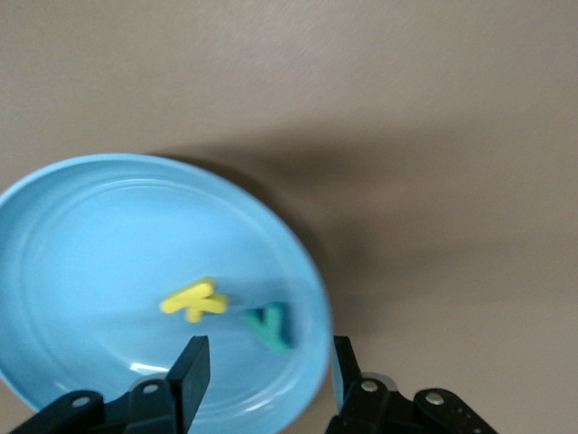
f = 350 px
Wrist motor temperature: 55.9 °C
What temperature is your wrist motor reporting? 55.9 °C
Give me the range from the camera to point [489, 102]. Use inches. 6.7
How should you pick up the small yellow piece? Pinch it gently by its sides.
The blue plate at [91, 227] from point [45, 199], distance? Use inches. 1.0
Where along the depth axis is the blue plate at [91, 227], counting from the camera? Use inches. 7.6
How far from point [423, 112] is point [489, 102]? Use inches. 1.3
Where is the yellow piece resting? The yellow piece is on the blue plate, next to a teal piece.
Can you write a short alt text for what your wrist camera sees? A robot gripper reaches over a blue plate holding a small yellow piece and a small teal piece on a beige surface.
